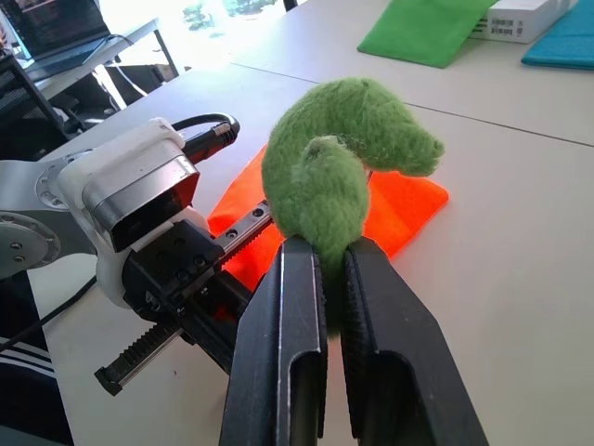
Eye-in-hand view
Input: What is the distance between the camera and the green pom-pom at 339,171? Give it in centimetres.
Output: 8.9 centimetres
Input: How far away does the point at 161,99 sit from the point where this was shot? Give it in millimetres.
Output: 645 millimetres
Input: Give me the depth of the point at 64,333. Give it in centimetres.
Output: 32.3 centimetres
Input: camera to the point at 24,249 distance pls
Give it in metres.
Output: 0.214 metres
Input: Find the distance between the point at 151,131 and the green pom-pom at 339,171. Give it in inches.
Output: 4.1 inches
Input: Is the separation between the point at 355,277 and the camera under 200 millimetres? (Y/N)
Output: Y
